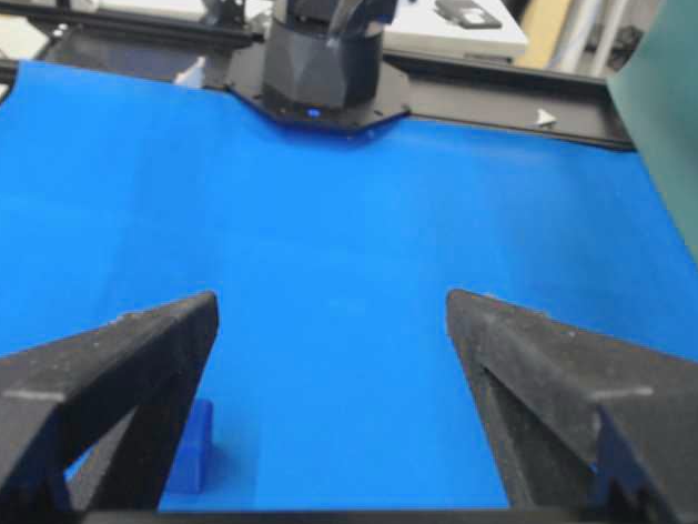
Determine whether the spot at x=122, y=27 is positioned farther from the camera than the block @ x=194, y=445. yes
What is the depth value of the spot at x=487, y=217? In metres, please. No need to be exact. 0.67 m
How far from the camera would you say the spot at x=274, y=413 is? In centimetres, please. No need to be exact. 47 cm
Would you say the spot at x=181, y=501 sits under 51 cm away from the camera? yes
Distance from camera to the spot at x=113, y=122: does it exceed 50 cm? yes
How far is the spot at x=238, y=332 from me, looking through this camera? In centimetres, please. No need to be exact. 52 cm
